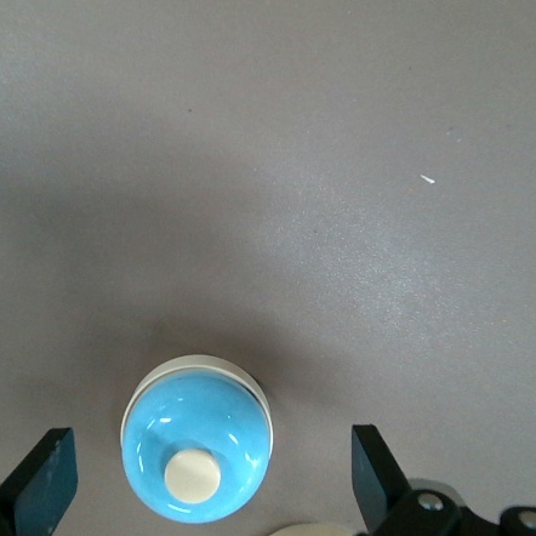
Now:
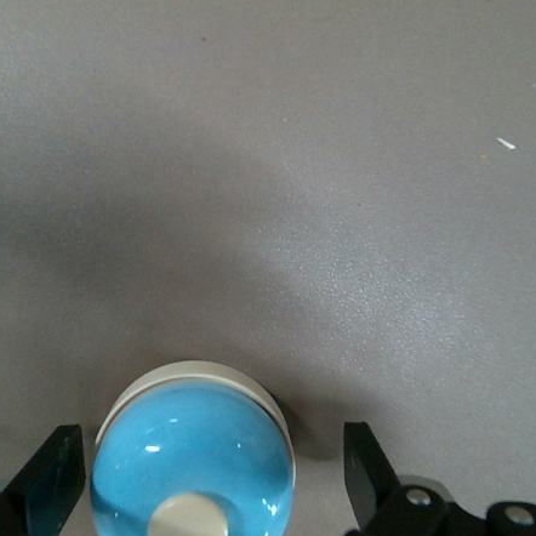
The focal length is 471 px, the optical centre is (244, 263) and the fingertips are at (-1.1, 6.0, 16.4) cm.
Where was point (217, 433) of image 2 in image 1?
[213, 408]
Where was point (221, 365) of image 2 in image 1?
[216, 357]
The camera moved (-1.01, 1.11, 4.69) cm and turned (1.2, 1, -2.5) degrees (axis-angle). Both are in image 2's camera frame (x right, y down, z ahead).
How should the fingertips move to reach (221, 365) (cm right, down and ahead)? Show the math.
Same point in image 1: (216, 357)
Lens distortion: small
With the camera's turn undone = (216, 357) rotated by (-1.2, -1, 2.5) degrees = (203, 366)
Parallax in x = 203 − 221 = -18 px
Pixels from centre = 203 − 244 = -41 px
Depth = (focal length × move right − pixels from centre × move ahead) ÷ parallax = (471 × (-1.01) − (-41) × 4.69) ÷ (-18) = (-475.71 − (-192.29)) ÷ (-18) = -283.42 ÷ (-18) = 15.7 cm
Right of the camera = (x − centre x) × depth ÷ focal length = (221 − 244) × 15.7 ÷ 471 = -0.8 cm
Down from the camera = (y − centre y) × depth ÷ focal length = (365 − 263) × 15.7 ÷ 471 = 3.4 cm
From the fingertips = (right, down, depth) − fingertips = (-0.8, 3.4, 15.7) − (-1.1, 6.0, 16.4) = (0.3, -2.6, -0.7) cm
Between the fingers? no
